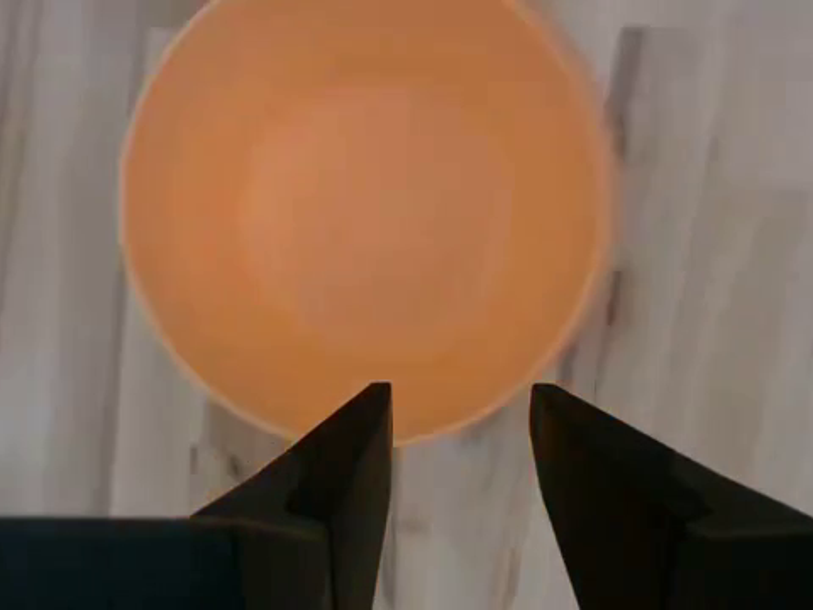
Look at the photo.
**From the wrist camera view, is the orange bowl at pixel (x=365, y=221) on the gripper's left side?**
yes

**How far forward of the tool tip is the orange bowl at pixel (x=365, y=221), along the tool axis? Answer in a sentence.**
Counting only the direction the gripper points, the orange bowl at pixel (x=365, y=221) is ahead of the jaw tips by 0.156 m.

